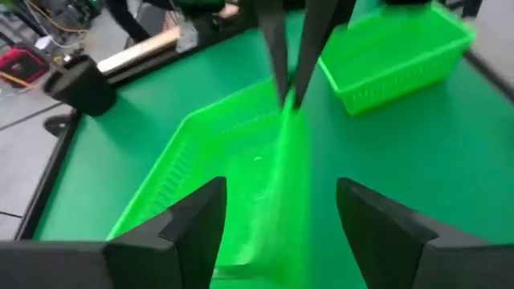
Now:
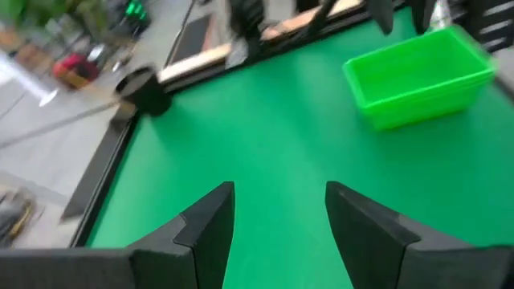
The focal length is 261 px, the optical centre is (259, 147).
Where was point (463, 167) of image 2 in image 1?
[448, 149]
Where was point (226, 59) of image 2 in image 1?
[176, 42]
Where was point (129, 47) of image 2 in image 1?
[80, 36]
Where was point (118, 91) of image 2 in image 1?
[47, 88]
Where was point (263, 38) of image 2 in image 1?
[216, 16]
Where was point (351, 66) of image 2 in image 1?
hidden
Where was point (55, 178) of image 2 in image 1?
[7, 187]
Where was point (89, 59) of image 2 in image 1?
[34, 52]
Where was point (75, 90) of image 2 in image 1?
[21, 88]
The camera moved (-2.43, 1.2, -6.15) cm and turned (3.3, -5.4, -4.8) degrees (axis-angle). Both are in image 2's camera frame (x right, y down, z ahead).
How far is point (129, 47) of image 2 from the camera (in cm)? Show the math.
Same point in image 1: (80, 36)
Lens distortion: small
With the camera's turn undone = (80, 36) rotated by (-3.3, 5.4, 4.8) degrees = (126, 46)
Shift in x = 126 - 129 = -3 px, too small to triangulate
Depth by eye ≈ 407.8 cm
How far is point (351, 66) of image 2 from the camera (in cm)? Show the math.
Same point in image 1: hidden, so can't triangulate
Depth by eye ≈ 42.3 cm
